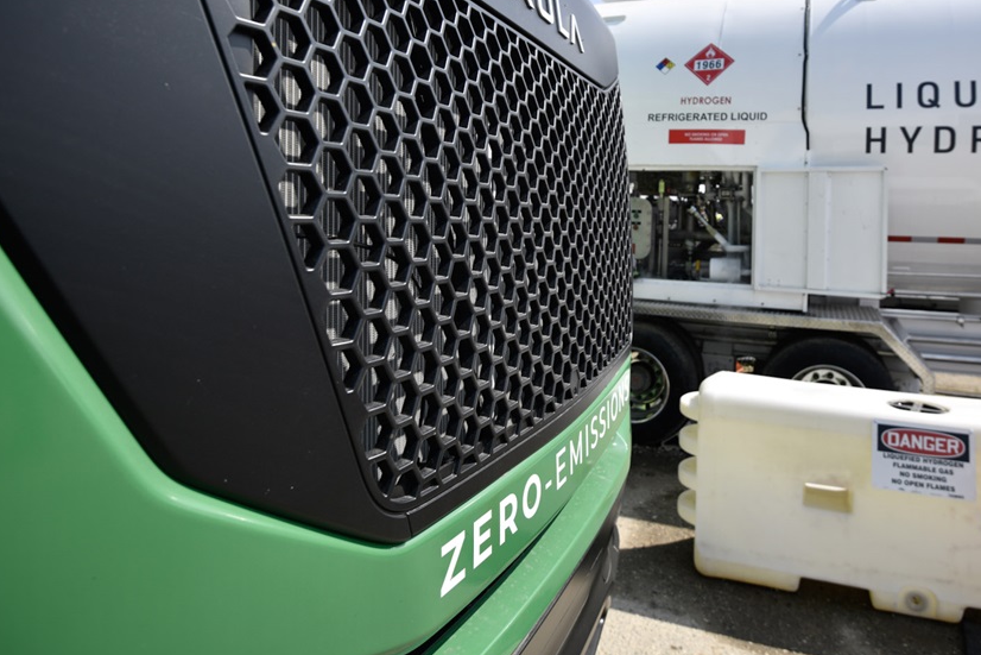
At full length, the hazard placard at x=922, y=460 measures close to 0.4 m.
The range from the camera to the hazard placard at x=922, y=460 is 2.9 m.
